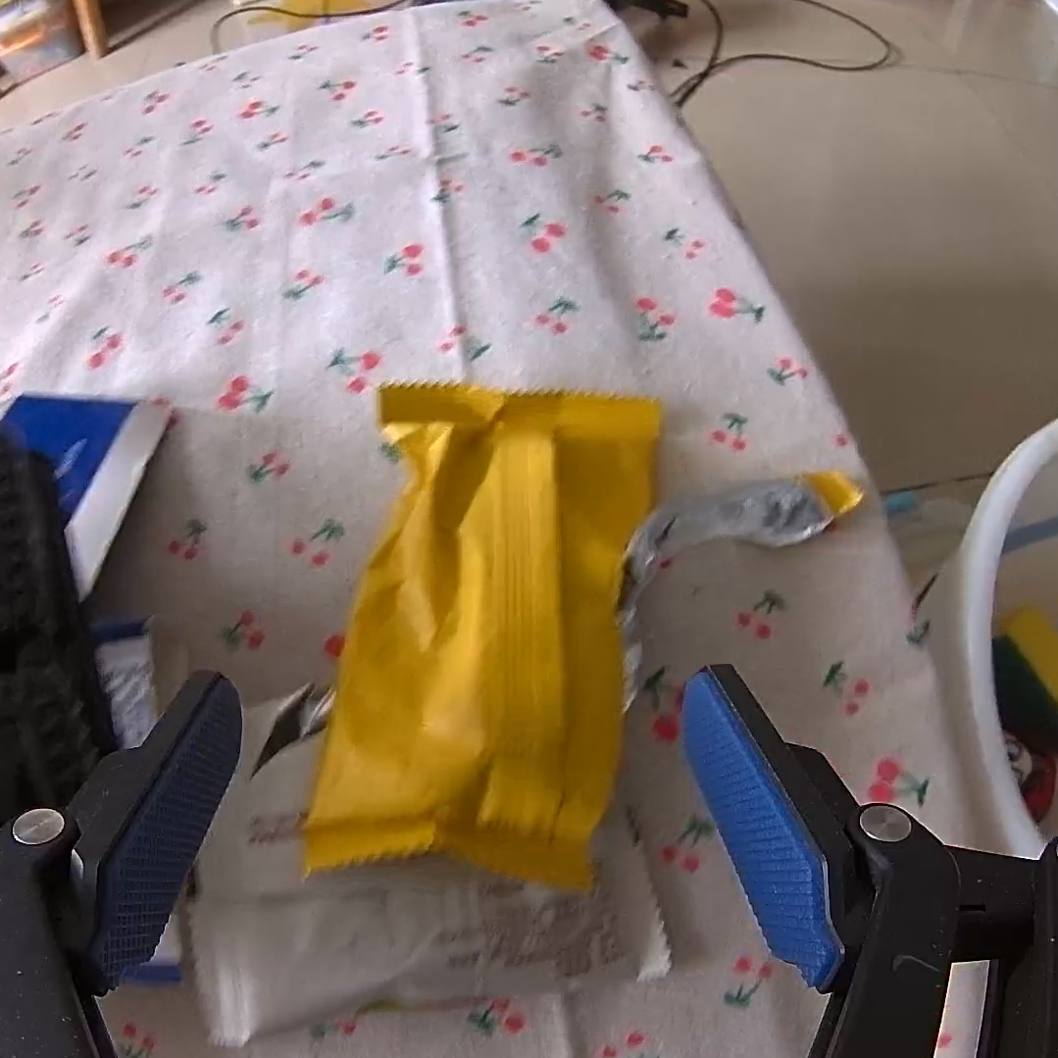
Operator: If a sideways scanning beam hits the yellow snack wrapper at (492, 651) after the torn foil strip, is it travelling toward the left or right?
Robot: Left
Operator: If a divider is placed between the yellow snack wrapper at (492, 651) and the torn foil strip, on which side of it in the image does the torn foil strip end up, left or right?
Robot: Right
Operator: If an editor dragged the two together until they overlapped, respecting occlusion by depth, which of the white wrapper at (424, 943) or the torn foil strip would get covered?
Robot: The torn foil strip
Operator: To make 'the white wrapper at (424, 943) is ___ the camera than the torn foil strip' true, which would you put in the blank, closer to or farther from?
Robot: Closer to
